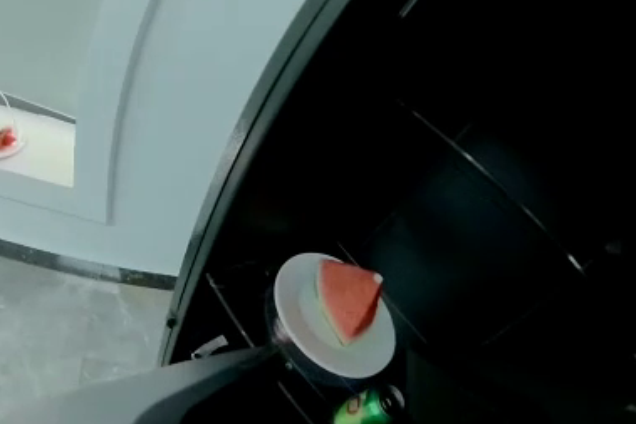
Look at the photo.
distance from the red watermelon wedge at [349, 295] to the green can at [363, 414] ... 23.6 centimetres.
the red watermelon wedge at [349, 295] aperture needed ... 5.9 centimetres.
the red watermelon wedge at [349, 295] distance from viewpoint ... 24.9 centimetres.
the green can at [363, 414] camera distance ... 33.4 centimetres.
